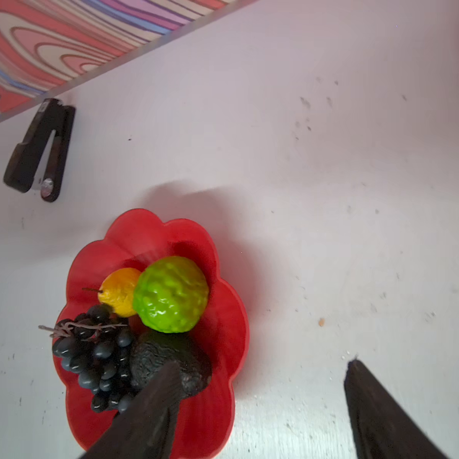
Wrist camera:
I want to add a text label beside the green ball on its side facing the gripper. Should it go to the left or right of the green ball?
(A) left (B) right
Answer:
(B)
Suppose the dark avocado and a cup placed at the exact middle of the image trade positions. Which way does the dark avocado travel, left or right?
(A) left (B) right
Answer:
(B)
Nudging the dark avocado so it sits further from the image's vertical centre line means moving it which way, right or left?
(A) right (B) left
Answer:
(B)
